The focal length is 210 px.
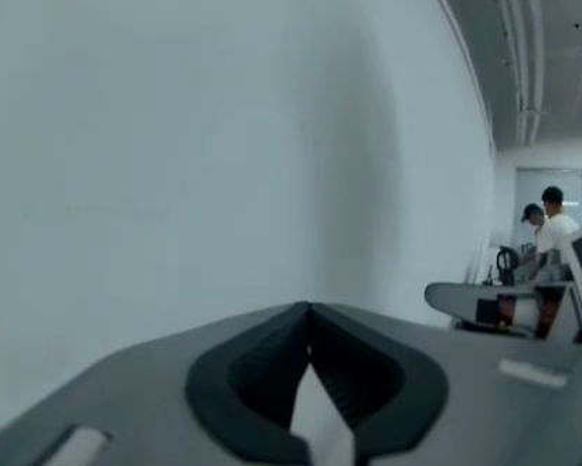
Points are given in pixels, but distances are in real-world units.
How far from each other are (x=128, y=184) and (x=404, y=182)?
420mm

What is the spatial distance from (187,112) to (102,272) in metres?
0.140

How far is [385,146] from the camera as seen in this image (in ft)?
1.040

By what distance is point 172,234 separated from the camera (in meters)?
0.160

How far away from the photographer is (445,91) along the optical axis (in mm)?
509

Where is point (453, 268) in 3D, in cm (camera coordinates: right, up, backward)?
(70.0, -17.4, -79.8)

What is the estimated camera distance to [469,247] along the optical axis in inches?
40.30

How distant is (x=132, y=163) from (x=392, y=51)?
465 millimetres

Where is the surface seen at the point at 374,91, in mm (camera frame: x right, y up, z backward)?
(134, 222, -279)

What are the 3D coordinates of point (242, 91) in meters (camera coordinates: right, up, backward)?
(-0.045, 0.128, -0.166)

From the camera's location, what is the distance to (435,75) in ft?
1.465

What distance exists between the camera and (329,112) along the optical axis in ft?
0.759

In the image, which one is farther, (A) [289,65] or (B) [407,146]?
(B) [407,146]

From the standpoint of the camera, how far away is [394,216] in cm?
36.6

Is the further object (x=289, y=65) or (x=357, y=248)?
(x=357, y=248)

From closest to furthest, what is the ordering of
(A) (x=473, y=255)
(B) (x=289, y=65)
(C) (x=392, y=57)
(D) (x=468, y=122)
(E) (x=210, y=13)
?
1. (E) (x=210, y=13)
2. (B) (x=289, y=65)
3. (C) (x=392, y=57)
4. (D) (x=468, y=122)
5. (A) (x=473, y=255)

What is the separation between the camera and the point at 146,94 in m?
0.123

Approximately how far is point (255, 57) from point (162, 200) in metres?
0.160

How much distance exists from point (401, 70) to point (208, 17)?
0.382 meters

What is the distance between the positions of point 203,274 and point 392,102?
395mm

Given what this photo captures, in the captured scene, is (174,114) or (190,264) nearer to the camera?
(174,114)

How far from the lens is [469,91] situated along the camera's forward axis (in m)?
0.802

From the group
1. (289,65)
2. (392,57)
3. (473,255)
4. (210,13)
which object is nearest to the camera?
(210,13)
